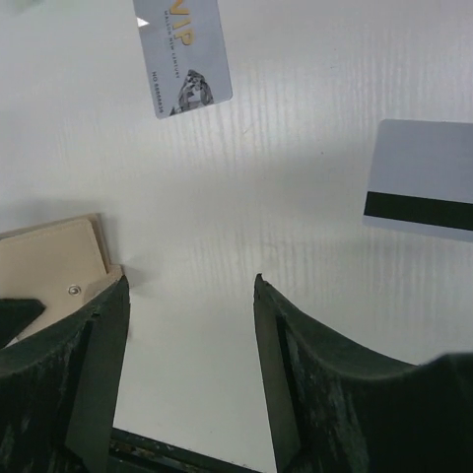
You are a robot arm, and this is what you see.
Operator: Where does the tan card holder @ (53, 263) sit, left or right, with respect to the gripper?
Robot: I'm going with left.
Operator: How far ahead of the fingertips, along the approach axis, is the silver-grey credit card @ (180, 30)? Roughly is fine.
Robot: Approx. 16 cm.
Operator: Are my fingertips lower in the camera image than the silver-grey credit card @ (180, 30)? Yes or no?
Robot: Yes.
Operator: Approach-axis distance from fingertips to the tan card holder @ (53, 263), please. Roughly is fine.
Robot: About 8 cm, forward only.
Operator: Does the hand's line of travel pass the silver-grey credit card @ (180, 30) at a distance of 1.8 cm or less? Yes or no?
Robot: No
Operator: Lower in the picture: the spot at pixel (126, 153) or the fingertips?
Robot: The fingertips are lower in the picture.
